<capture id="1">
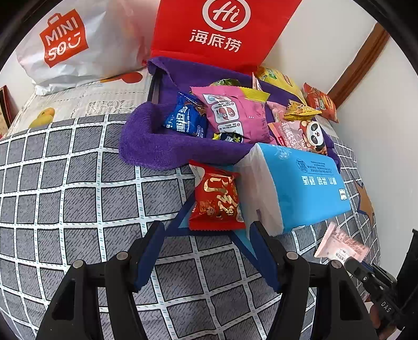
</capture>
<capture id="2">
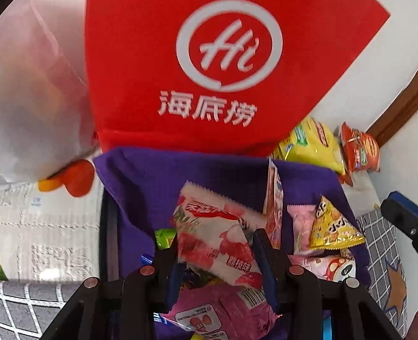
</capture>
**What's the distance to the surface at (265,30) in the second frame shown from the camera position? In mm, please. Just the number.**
115

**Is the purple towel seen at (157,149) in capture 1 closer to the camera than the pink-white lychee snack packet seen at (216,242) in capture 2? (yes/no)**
No.

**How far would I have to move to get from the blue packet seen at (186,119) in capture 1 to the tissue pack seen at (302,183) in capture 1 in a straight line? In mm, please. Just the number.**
144

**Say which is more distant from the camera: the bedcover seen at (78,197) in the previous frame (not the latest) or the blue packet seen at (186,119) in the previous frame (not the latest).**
blue packet

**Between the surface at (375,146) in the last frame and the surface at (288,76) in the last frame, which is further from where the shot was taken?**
surface at (375,146) in the last frame

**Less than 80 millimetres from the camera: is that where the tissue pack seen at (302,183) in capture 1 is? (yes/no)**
No.

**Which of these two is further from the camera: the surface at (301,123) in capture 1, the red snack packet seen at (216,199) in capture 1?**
surface at (301,123) in capture 1

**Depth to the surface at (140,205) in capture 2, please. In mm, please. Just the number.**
191

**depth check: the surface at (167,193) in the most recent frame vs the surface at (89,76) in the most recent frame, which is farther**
surface at (167,193) in the most recent frame

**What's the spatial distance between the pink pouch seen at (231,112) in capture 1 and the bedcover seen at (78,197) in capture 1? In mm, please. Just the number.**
175

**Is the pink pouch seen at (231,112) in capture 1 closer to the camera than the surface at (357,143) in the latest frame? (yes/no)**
Yes.

